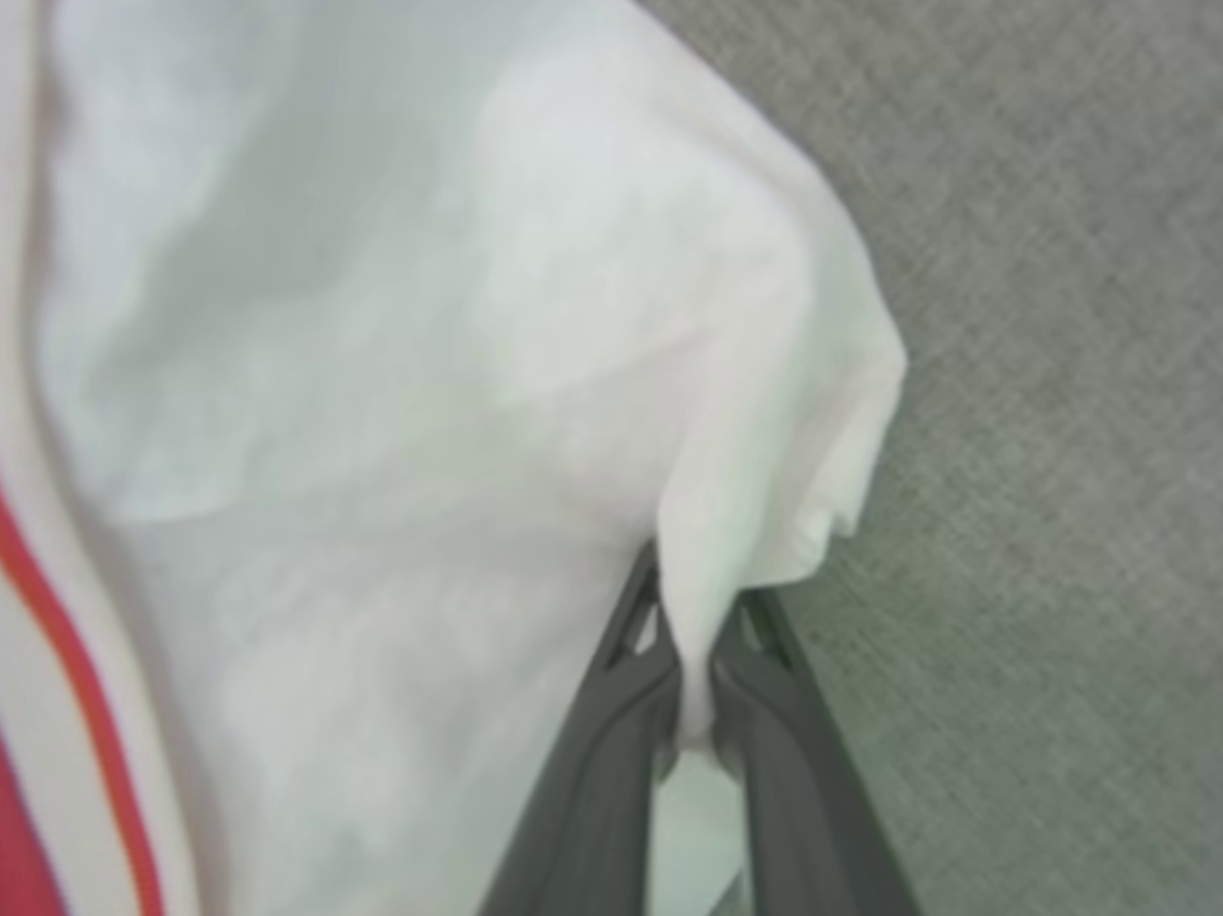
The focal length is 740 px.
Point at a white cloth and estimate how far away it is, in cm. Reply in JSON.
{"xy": [465, 333], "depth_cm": 8.6}
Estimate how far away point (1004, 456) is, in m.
0.091
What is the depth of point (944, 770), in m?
0.102
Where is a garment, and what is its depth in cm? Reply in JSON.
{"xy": [248, 374], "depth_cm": 8.4}
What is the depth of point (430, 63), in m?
0.079
